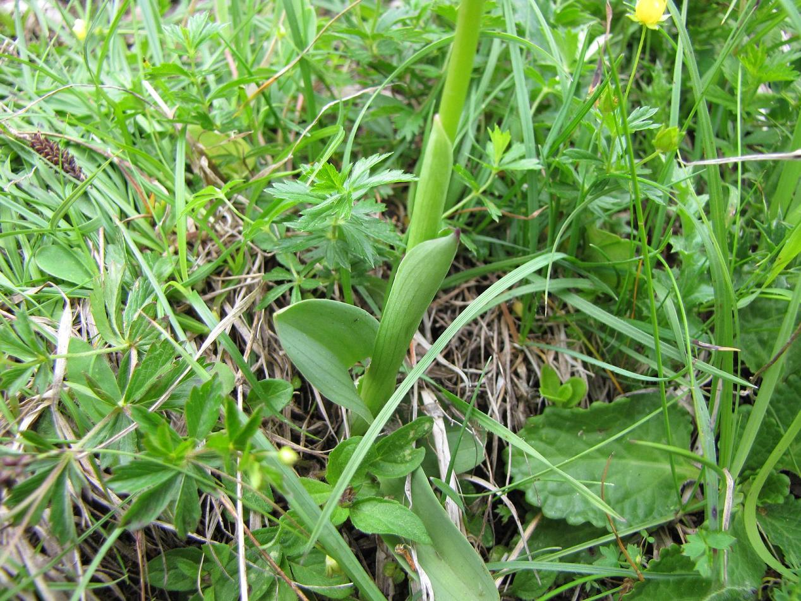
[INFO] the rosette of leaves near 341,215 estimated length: 1.8 inches
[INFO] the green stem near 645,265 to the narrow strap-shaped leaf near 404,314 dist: 2.9 inches
